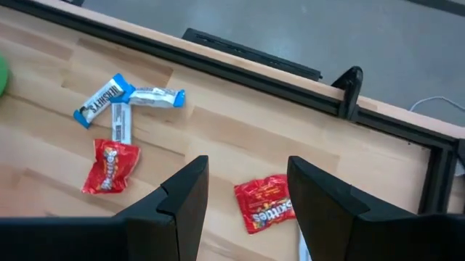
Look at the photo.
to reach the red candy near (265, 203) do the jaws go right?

Yes.

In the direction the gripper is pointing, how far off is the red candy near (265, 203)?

Looks like 16.3 centimeters.

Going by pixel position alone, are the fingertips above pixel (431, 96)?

No.

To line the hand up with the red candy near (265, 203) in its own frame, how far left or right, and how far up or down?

The gripper should go 3.4 centimeters right and 14.6 centimeters down.

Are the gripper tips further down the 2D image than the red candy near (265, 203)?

No.

